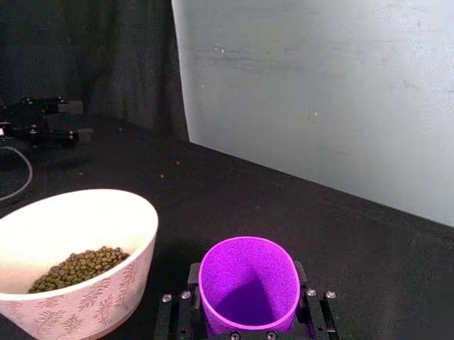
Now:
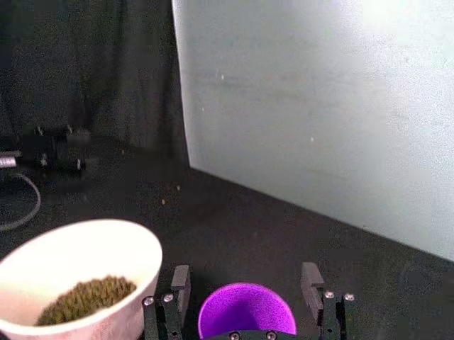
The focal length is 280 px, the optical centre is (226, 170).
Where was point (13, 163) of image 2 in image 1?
[1, 132]
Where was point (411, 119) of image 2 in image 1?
[422, 88]
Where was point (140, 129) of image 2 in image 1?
[138, 107]
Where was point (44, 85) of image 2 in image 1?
[36, 61]
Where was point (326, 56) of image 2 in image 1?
[332, 23]
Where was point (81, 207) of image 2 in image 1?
[77, 182]
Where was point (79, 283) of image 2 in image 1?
[73, 255]
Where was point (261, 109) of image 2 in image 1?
[263, 83]
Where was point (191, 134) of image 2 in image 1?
[191, 112]
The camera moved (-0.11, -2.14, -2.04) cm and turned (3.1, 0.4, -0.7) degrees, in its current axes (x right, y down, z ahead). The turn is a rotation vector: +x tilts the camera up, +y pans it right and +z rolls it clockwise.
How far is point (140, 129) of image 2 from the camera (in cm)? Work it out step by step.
Match in image 1: (138, 107)
Lens distortion: small
With the camera's turn undone = (138, 107) rotated by (-3.1, -0.4, 0.7) degrees = (137, 122)
Disparity in y = 122 - 129 = -7 px, too small to triangulate
Estimated depth: about 96.9 cm
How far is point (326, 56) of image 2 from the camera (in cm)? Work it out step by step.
Match in image 1: (332, 23)
Lens distortion: small
With the camera's turn undone = (332, 23) rotated by (-3.1, -0.4, 0.7) degrees = (329, 43)
Disparity in y = 43 - 56 = -13 px
Pixels from centre = 43 - 170 = -127 px
Depth = (focal length * move down - pixels from centre * move ahead) / disparity = (280 * (-2.14) - (-127) * (-2.04)) / (-13) = (-599.2 - 259.08) / (-13) = -858.28 / (-13) = 66.0 cm
